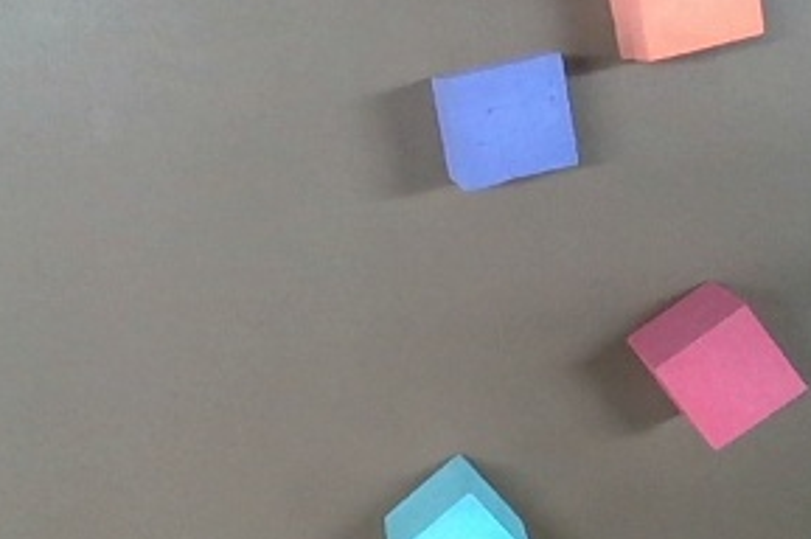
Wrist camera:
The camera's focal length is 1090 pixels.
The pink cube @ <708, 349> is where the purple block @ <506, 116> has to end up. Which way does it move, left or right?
right

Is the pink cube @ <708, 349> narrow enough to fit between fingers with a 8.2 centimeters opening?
Yes

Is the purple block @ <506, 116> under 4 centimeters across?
No

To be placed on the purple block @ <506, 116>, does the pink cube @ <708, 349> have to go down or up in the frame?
up

